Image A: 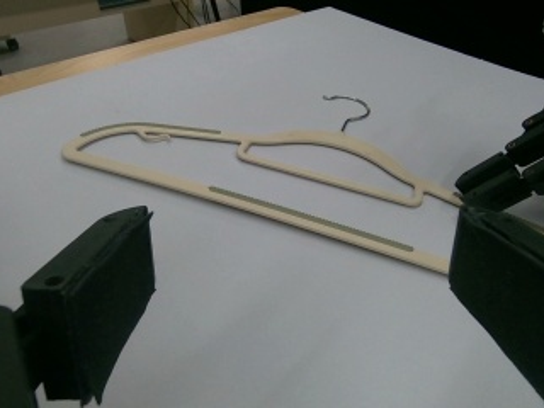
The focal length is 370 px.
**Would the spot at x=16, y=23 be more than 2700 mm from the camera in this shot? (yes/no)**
No

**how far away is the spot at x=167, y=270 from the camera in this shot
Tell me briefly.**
Close to 226 mm.

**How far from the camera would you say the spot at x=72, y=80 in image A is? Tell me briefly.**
It's about 389 mm away.

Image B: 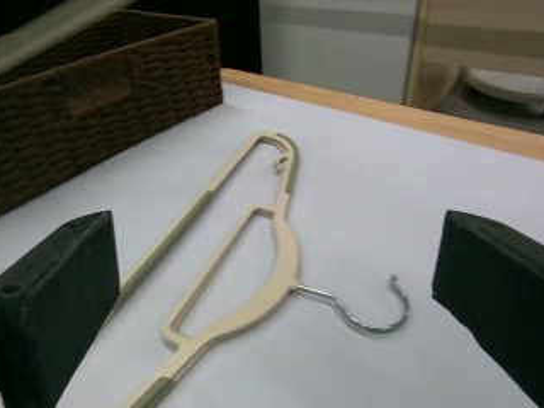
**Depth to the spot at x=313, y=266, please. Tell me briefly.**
The camera is 300 mm from the spot at x=313, y=266.

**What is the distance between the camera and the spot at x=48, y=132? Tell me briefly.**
Depth: 382 mm.

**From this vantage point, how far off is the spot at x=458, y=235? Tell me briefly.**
That's 91 mm.

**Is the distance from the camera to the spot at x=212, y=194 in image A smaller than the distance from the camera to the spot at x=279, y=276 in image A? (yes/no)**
No

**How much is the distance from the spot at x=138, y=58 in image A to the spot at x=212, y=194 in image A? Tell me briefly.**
They're about 260 mm apart.

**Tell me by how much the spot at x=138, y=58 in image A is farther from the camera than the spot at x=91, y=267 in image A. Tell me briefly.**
Close to 369 mm.

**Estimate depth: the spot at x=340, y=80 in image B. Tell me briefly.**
1615 mm, roughly.

